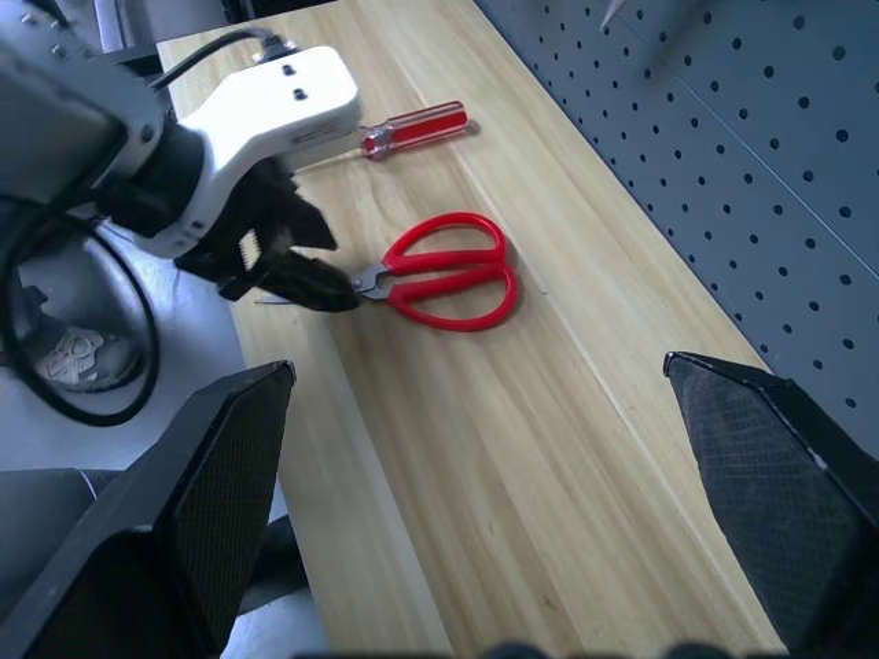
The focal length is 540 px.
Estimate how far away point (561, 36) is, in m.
0.40
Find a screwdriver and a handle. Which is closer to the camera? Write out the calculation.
Screwdriver: at (429, 124), depth ≈ 40.7 cm
Handle: at (404, 294), depth ≈ 34.0 cm
Compare the depths: 34.0 < 40.7
Answer: handle
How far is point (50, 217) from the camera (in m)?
0.20
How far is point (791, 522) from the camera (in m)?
0.07
